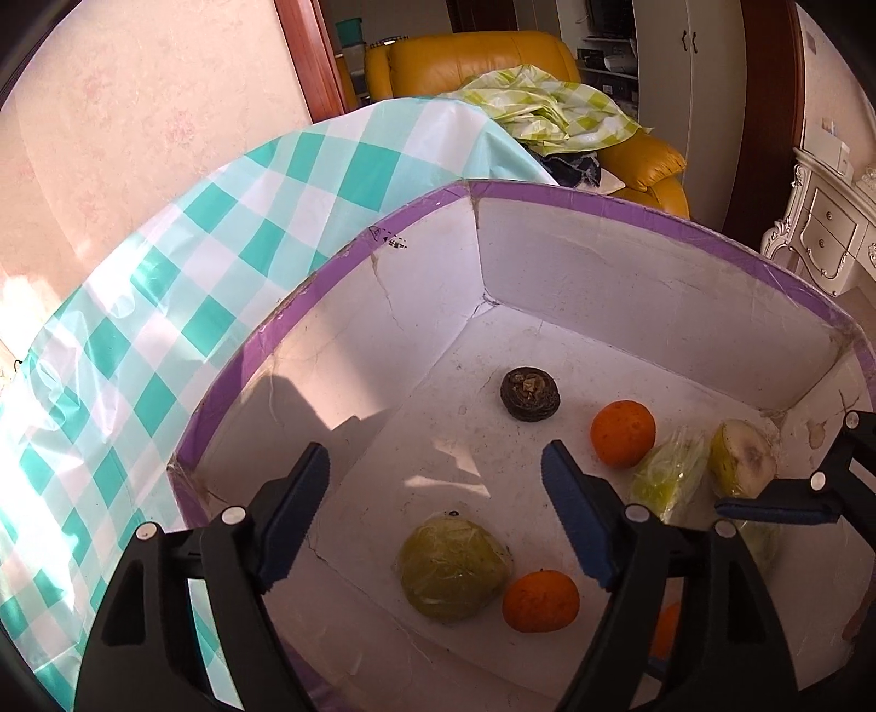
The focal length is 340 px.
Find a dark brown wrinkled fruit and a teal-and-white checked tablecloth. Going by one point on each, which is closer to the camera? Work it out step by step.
Dark brown wrinkled fruit: at (529, 394), depth ≈ 20.4 cm
Teal-and-white checked tablecloth: at (163, 263), depth ≈ 30.2 cm
Compare the depths: 20.4 < 30.2
Closer: dark brown wrinkled fruit
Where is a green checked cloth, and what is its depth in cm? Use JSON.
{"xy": [558, 118], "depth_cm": 73.2}
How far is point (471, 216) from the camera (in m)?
0.221
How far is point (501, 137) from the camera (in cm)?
21.4
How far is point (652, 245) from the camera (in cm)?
16.6
